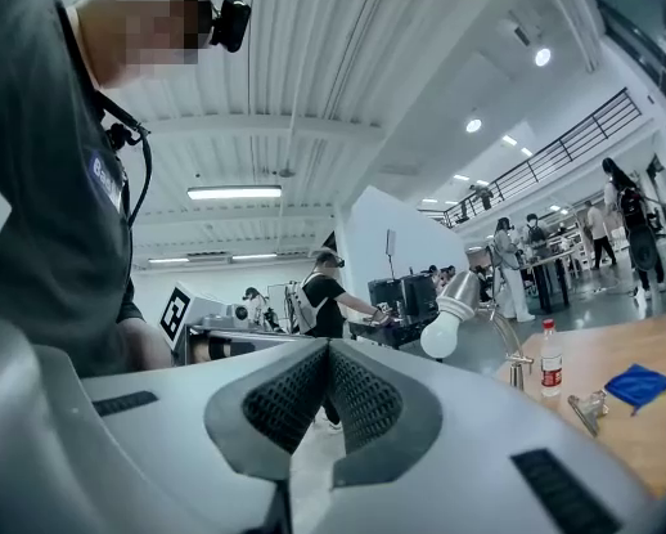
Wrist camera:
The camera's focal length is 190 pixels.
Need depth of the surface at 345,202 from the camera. approx. 9.8 feet
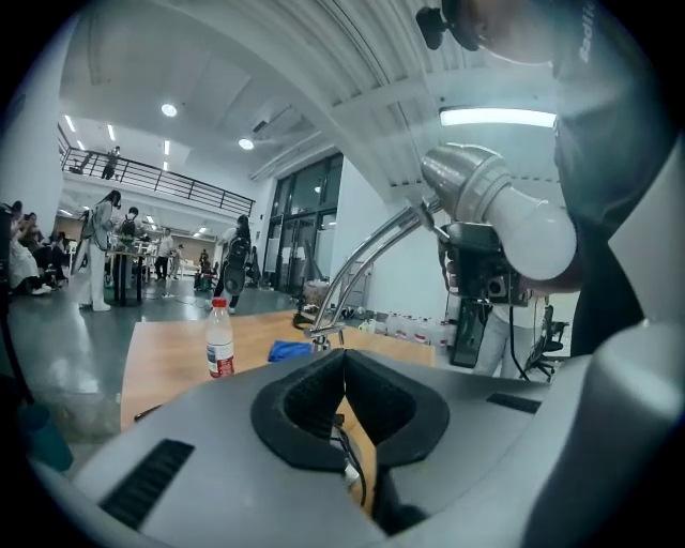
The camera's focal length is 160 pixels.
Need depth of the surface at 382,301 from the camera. approx. 9.5 feet
